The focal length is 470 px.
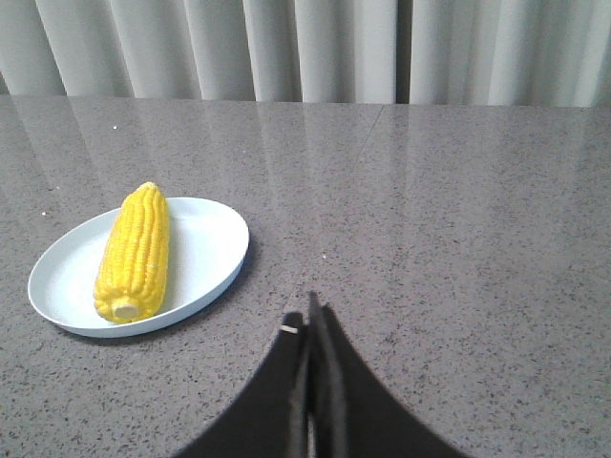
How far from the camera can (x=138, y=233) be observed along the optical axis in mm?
391

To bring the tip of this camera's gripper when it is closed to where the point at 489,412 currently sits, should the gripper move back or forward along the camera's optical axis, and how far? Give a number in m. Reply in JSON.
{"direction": "forward", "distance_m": 0.161}

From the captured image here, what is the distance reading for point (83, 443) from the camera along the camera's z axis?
28.4 cm

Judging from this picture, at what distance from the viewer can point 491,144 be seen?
58.6cm

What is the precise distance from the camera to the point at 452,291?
1.205ft

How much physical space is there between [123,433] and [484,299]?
26.5cm

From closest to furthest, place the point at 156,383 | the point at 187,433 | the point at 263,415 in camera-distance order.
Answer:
1. the point at 263,415
2. the point at 187,433
3. the point at 156,383

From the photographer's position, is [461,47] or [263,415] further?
[461,47]

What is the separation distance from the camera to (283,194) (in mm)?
522

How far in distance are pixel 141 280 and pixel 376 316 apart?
177 mm

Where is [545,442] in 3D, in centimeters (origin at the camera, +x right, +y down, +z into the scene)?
(13.3, 12.3, 26.0)

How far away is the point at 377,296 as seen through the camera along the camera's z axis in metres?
0.37

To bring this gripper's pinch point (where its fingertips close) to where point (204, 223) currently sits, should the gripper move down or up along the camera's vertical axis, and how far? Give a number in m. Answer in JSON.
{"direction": "up", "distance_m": 0.026}

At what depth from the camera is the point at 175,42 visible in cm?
82.8

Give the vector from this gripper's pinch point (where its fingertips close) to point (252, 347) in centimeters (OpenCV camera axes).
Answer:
(-3.9, 6.1, 21.9)

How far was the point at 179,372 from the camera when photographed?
0.32 metres

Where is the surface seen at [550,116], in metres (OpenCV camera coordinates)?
(0.336, -0.137, 0.644)

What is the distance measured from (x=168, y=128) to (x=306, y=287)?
448mm

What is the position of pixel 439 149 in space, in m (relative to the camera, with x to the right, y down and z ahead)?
(0.170, -0.085, 0.587)

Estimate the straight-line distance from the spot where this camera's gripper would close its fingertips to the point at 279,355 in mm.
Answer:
28

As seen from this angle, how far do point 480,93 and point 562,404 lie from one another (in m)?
0.54

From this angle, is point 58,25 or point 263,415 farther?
point 58,25

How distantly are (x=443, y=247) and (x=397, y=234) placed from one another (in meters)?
0.04

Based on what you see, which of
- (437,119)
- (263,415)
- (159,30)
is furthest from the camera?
(159,30)

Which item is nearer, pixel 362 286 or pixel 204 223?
pixel 362 286

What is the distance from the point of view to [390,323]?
34.3cm

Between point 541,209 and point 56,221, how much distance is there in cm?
49.9
